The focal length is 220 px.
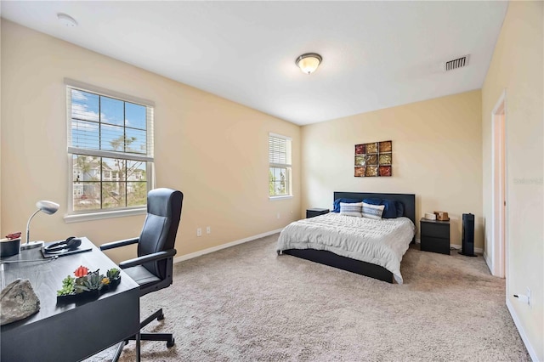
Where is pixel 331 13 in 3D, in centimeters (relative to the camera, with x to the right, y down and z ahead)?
(53, -149, 199)

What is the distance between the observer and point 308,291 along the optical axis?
2430 mm

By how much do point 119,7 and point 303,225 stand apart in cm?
322

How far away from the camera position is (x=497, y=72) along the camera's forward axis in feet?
7.97

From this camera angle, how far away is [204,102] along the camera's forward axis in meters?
3.70

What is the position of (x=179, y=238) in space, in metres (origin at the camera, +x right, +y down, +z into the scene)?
(-1.38, 0.86, 3.35)

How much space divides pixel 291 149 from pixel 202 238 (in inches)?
122

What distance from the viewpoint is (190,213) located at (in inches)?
138

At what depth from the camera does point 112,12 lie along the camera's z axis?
6.57 ft

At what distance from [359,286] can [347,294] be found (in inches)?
9.6

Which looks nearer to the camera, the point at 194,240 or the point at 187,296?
the point at 187,296

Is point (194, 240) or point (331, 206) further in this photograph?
point (331, 206)

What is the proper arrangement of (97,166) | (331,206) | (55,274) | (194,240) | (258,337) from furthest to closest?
(331,206), (194,240), (97,166), (258,337), (55,274)

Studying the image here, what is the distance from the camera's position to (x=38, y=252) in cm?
163

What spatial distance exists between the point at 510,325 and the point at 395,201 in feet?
8.53

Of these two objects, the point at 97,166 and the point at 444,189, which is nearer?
the point at 97,166

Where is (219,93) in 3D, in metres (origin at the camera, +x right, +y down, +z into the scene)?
(-0.88, -1.48, 3.76)

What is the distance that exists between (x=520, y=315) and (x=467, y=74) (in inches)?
118

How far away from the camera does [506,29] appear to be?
2.03 metres

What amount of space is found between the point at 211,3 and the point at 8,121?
218cm

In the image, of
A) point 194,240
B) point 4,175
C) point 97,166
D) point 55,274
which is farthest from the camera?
point 194,240

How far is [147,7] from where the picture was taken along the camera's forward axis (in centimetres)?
193

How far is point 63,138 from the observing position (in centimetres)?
239
